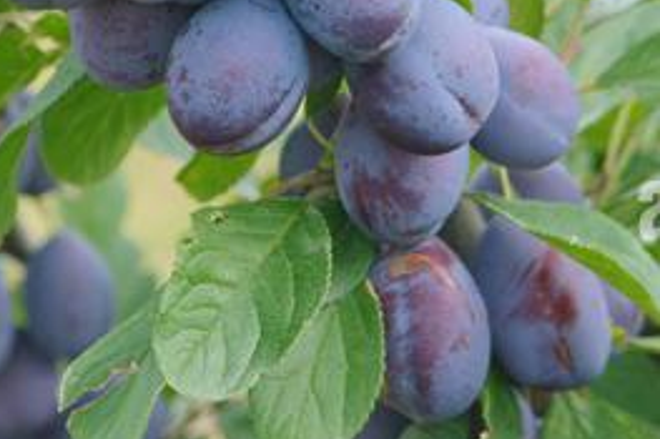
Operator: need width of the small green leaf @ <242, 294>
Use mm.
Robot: 32
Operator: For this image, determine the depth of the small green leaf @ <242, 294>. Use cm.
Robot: 62.3
